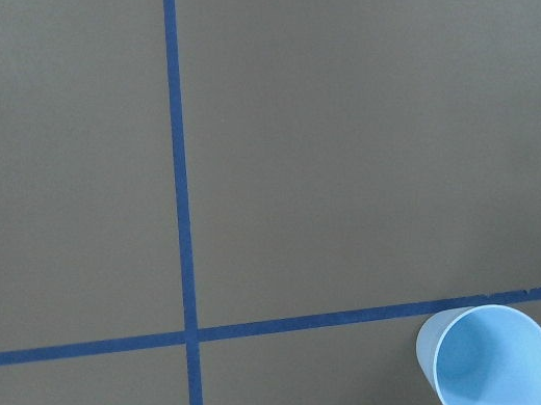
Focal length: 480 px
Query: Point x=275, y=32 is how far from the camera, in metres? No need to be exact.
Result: The depth is 0.42 metres.
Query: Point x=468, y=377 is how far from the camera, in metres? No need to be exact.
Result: The depth is 0.36 metres.
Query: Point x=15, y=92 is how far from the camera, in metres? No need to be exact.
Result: The depth is 0.42 metres.
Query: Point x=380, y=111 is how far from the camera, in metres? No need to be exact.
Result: The depth is 0.40 metres.
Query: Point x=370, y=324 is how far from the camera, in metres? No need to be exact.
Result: The depth is 0.38 metres.
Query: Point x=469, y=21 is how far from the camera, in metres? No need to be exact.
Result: The depth is 0.41 metres.
